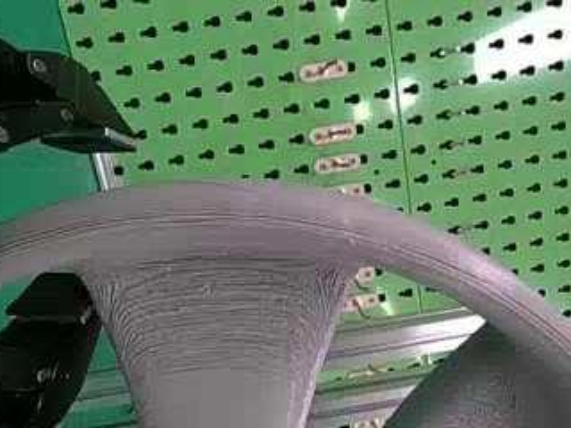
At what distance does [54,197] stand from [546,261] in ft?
2.633

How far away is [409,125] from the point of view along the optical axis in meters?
0.639

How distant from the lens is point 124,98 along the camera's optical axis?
61.5cm

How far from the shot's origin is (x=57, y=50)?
0.562 m

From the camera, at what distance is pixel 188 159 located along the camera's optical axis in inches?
24.92

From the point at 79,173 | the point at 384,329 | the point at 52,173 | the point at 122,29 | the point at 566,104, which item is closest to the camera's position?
the point at 384,329

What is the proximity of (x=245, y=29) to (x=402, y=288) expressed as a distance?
50.9 centimetres

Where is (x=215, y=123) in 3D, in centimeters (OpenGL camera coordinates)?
(-11.4, 14.6, -62.6)

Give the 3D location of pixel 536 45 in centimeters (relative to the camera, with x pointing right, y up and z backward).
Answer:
(41.5, 28.0, -62.6)

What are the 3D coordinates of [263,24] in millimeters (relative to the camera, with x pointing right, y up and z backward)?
(-35, 299, -605)

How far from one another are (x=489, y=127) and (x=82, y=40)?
2.207 feet

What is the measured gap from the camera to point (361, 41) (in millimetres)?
615

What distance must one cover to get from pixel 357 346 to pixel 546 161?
554mm

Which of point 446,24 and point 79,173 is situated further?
point 446,24

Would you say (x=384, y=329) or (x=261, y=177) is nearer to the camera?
(x=384, y=329)

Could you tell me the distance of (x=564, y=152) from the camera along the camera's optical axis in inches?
25.94

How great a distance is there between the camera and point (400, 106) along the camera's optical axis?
633 millimetres

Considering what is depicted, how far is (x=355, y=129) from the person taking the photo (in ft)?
2.119

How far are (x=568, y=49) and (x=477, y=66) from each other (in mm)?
158

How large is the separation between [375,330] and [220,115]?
17.10 inches

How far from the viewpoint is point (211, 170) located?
63.7 cm

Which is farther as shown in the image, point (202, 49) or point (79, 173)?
point (202, 49)

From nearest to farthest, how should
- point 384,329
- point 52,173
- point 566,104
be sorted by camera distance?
point 384,329
point 52,173
point 566,104
